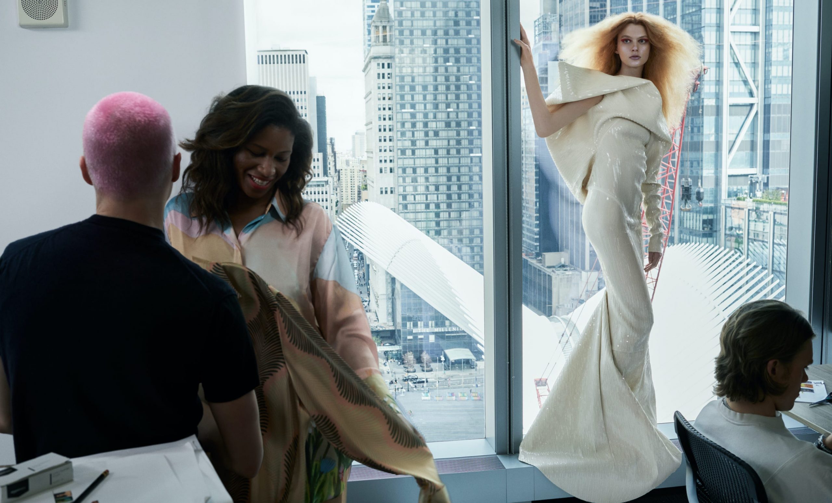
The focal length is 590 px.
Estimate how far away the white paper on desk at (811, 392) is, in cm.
198.5
